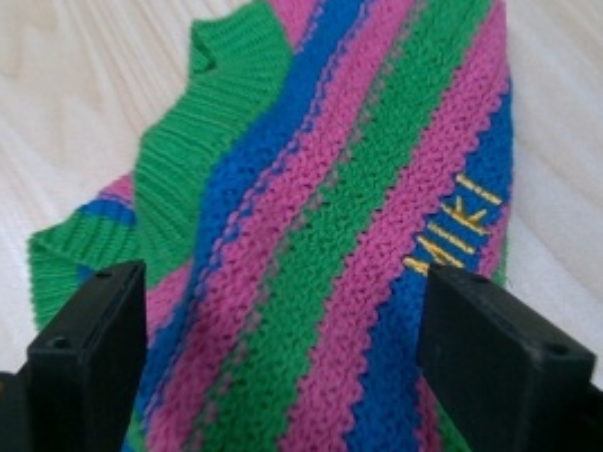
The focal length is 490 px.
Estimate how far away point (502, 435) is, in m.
0.07
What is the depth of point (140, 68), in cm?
17.4
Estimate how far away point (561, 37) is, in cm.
15.5
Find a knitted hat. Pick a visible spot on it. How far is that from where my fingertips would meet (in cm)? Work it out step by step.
Where the fingertips would meet: at (274, 286), depth ≈ 11.2 cm
Knitted hat: at (318, 181), depth ≈ 11.8 cm
Ahead = object depth - fingertip depth = 11.8 - 11.2 = 0.6 cm
Right of the fingertips ≈ 1.1 cm
Down from the fingertips ≈ -2.5 cm
Total distance = √(ahead² + right² + down²) = √(0.6² + 1.1² + (-2.5)²) = 2.8 cm
